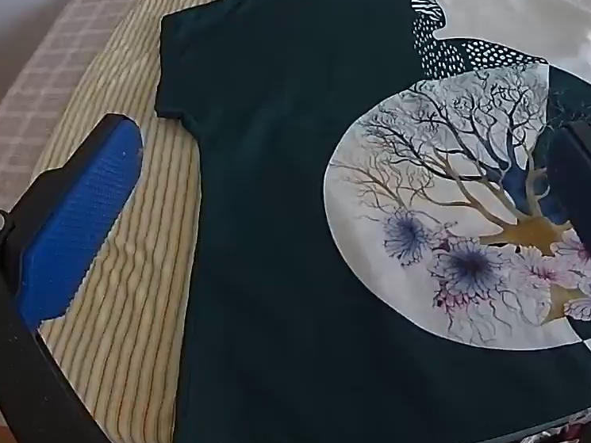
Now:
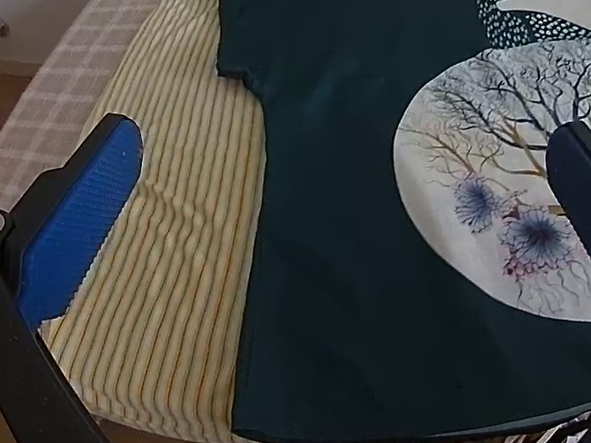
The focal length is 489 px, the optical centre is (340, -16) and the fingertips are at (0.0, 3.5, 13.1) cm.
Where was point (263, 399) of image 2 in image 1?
[202, 427]
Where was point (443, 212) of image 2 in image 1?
[371, 247]
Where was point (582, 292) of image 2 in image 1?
[515, 322]
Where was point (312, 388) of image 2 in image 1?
[247, 417]
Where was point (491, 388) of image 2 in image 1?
[424, 418]
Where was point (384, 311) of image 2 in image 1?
[315, 343]
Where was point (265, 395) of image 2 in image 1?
[204, 423]
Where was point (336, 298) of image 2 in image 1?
[269, 331]
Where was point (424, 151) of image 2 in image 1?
[354, 186]
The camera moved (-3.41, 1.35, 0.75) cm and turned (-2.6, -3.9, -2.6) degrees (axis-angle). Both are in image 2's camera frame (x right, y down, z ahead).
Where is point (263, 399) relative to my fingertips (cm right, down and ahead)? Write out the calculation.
Match in image 1: (202, 427)
Lens distortion: too large to triangulate
Depth by eye ≈ 19.1 cm
Right of the camera ≈ -4.2 cm
Down from the camera ≈ 22.5 cm
From the fingertips = (right, down, depth) - fingertips = (-4.2, 22.5, 19.1) - (0.0, 3.5, 13.1) = (-4.2, 19.0, 6.0) cm
Between the fingers? no
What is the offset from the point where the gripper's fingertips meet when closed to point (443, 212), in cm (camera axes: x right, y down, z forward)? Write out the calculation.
Match in image 1: (371, 247)
Lens distortion: too large to triangulate
Depth by eye ≈ 29.8 cm
Right of the camera ≈ 6.9 cm
Down from the camera ≈ 15.4 cm
From the fingertips = (right, down, depth) - fingertips = (6.9, 15.4, 29.8) - (0.0, 3.5, 13.1) = (6.9, 11.9, 16.7) cm
Between the fingers? no
